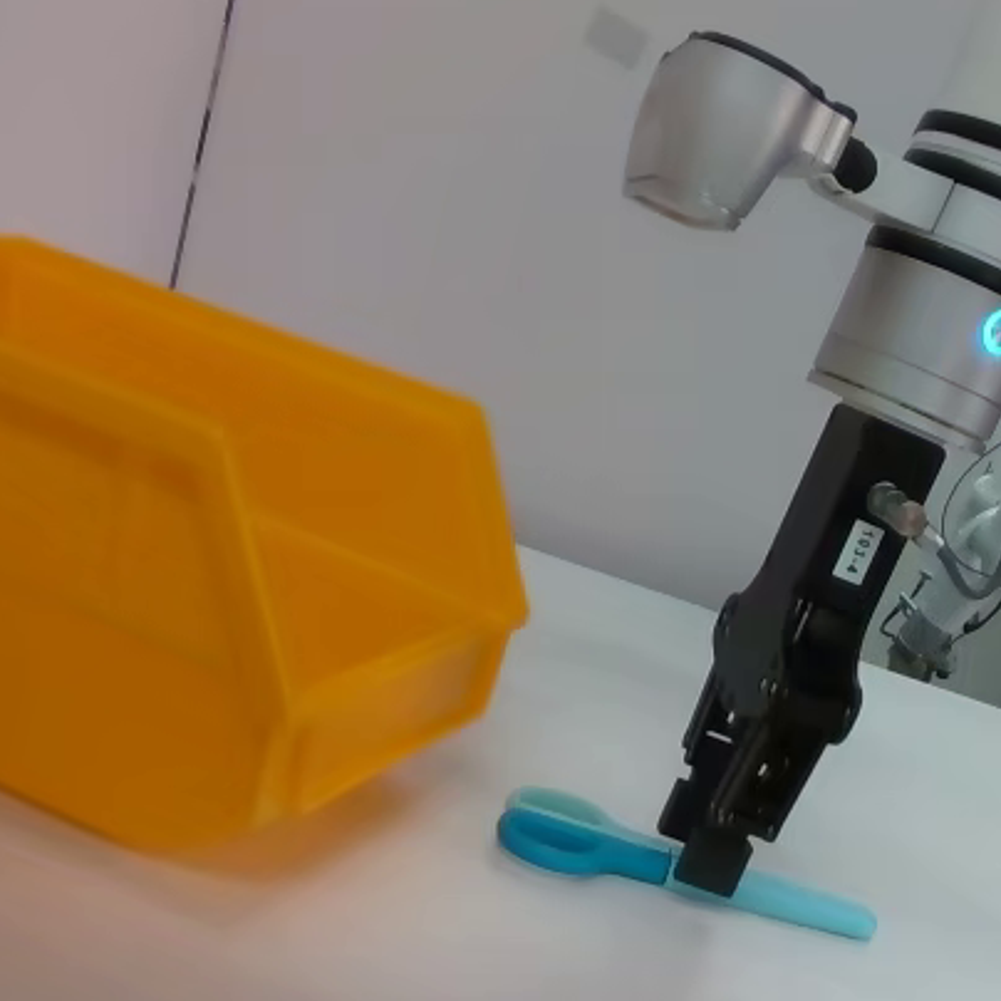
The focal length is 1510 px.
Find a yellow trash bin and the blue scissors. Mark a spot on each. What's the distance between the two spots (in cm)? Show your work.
Yellow trash bin: at (132, 647), depth ≈ 37.4 cm
Blue scissors: at (578, 838), depth ≈ 45.7 cm
Offset across the image ≈ 12.1 cm
Depth offset = 45.7 - 37.4 = 8.3 cm
Distance = √(offset across the image² + depth offset²) = √(12.1² + 8.3²) = 14.7 cm
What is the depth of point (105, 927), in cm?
36.1
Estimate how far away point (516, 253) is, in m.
0.789
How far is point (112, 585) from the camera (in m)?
0.371
